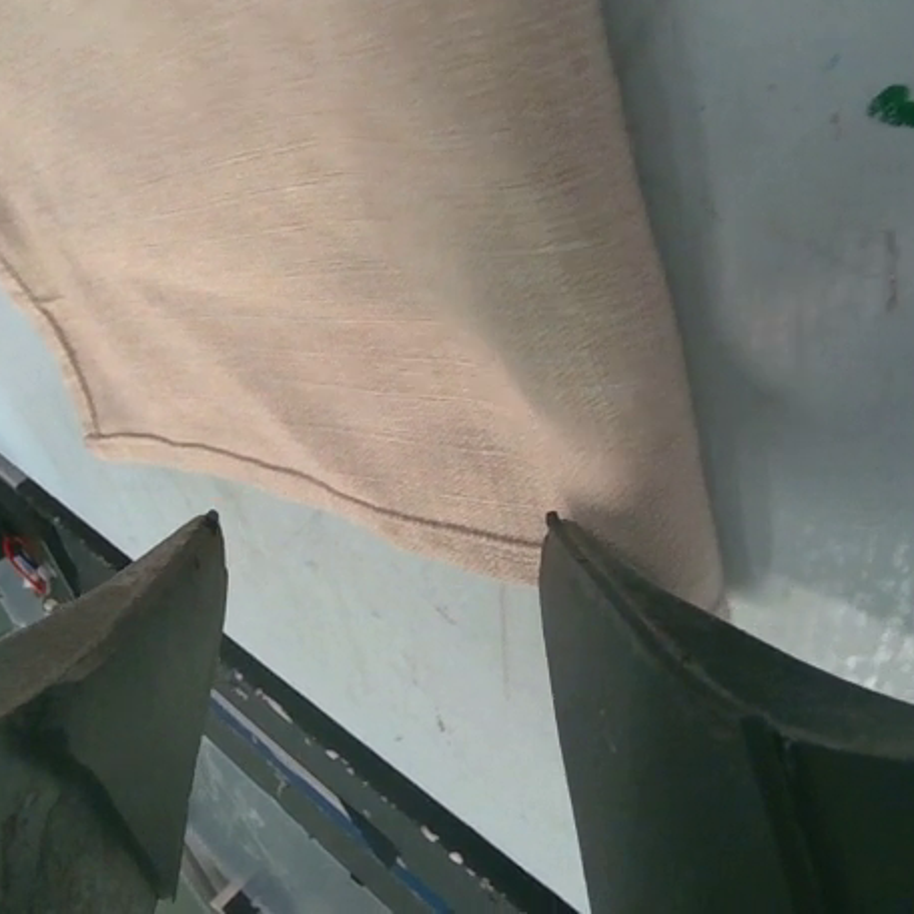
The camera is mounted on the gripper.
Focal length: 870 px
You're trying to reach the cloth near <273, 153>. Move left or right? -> left
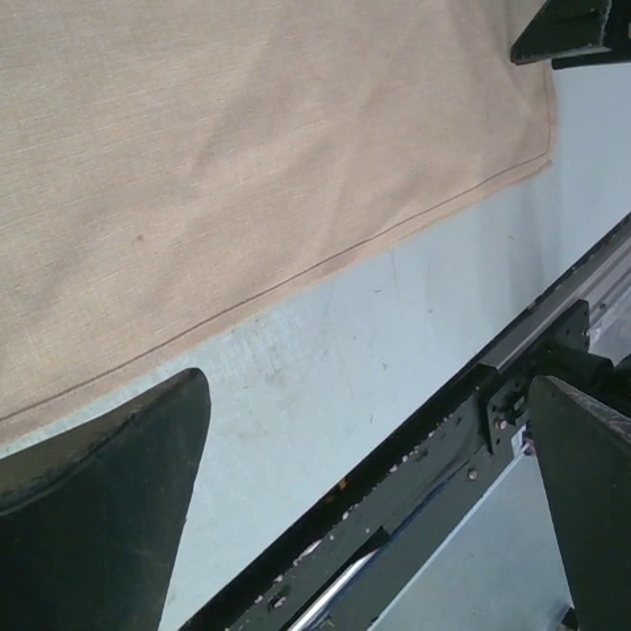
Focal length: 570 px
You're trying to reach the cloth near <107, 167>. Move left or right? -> left
